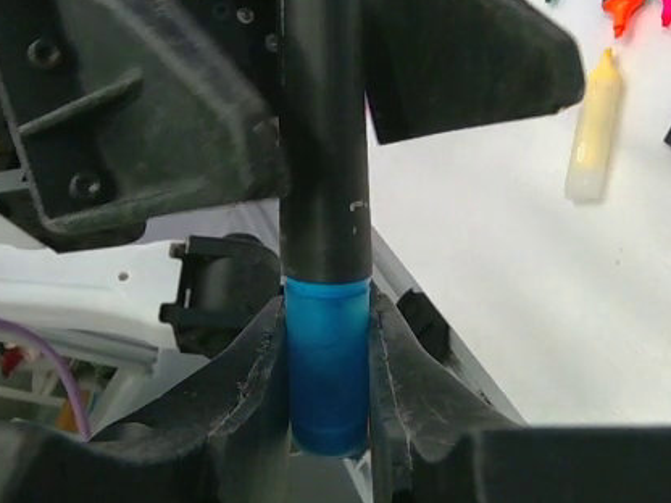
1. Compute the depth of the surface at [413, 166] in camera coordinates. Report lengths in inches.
20.7 in or so.
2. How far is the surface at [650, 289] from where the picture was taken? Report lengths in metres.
Close to 0.335 m.
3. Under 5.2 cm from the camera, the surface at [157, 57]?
no
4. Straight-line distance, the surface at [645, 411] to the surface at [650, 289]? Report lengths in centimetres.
It's about 6.4 cm.
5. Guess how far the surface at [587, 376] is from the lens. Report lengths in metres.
It's about 0.348 m away.
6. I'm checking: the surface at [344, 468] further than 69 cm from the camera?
no
